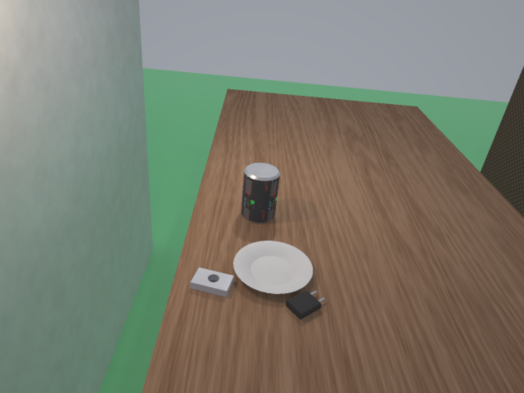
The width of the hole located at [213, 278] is 2.0 centimetres.
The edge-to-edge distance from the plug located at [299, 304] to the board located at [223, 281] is 9.7 centimetres.
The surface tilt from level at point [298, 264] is 23°.
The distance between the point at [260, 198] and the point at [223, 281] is 20.7 centimetres.
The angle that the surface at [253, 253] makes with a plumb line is 68°.
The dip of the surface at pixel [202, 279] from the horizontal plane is 0°.
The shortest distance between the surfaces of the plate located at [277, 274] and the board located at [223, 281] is 0.5 centimetres.
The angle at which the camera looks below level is 31°.
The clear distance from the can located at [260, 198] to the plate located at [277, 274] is 7.6 centimetres.
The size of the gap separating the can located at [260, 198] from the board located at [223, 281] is 18.0 centimetres.
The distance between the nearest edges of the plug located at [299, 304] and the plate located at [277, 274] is 0.6 centimetres.
